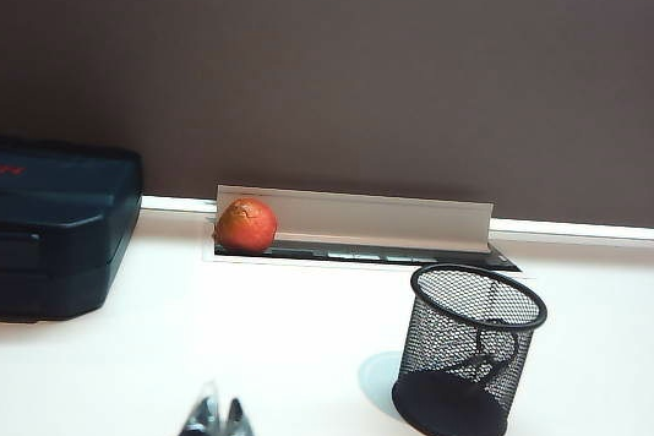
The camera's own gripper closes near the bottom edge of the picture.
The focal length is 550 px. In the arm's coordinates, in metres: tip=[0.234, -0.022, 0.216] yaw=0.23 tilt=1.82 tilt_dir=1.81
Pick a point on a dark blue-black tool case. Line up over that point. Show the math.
Dark blue-black tool case: pixel (0, 222)
Going straight down, the gripper lands: below the picture
Error right in the picture ≈ -0.203 m
Error up in the picture ≈ 0.337 m
Picture right, in the arm's axes = (cos(yaw), sin(yaw)) = (cos(0.23), sin(0.23)) = (0.974, 0.228)
Picture up, in the arm's axes = (-sin(yaw), cos(yaw)) = (-0.228, 0.974)
Move = error right × picture right + error up × picture up = -0.203 × (0.974, 0.228) + 0.337 × (-0.228, 0.974) = (-0.275, 0.282) m
New position = tip + move = (0.234, -0.022) + (-0.275, 0.282) = (-0.041, 0.260) m
Distance to move = √((-0.275)² + 0.282²) = 0.394 m
Already lined up (within 0.02 m)? 0.394 ≥ 0.02, so no
